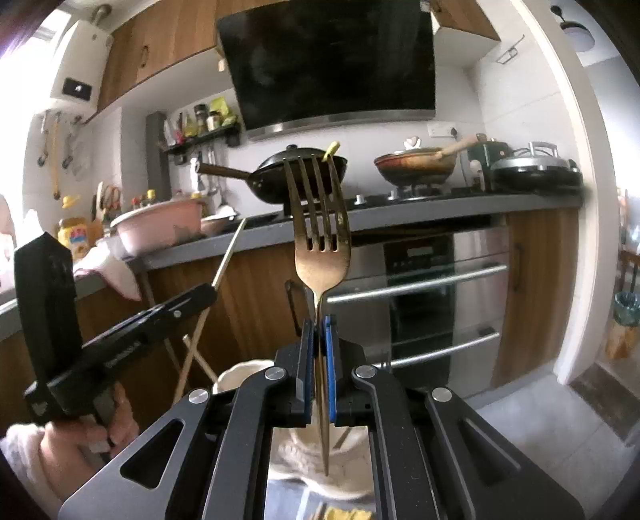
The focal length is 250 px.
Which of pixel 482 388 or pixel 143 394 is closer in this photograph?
pixel 143 394

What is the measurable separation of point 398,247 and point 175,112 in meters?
1.323

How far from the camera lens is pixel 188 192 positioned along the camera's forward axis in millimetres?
1086

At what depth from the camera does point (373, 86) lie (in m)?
0.848

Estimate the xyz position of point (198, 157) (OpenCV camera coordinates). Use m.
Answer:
(-0.589, -0.517, 1.007)

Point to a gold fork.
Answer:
(323, 267)

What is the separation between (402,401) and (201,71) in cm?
122.2

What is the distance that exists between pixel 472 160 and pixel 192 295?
3.751ft

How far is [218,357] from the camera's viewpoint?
0.650m

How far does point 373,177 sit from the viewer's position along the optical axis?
107.2cm

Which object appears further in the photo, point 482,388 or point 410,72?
point 410,72

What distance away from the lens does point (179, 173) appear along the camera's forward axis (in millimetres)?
1072

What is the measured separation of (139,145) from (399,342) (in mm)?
1422

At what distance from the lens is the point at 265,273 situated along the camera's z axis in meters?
0.588

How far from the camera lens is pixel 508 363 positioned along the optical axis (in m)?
0.640

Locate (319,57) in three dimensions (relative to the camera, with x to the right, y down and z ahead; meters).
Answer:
(-0.006, -0.843, 0.741)

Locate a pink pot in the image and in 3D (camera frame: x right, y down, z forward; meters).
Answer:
(160, 230), at (-0.408, -0.085, 0.531)

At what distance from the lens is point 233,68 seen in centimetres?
72.9

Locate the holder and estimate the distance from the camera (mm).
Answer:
(304,448), 172 mm

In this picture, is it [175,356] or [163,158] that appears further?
[163,158]
